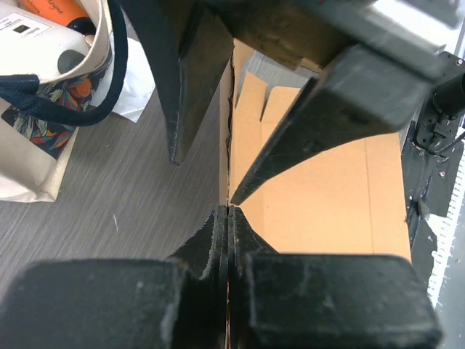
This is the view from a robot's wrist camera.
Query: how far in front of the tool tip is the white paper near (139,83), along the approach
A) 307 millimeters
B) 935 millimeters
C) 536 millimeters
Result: A)
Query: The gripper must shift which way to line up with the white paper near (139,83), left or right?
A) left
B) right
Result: A)
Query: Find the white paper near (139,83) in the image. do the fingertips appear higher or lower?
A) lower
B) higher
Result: A)
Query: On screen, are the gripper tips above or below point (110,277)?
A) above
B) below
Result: A)
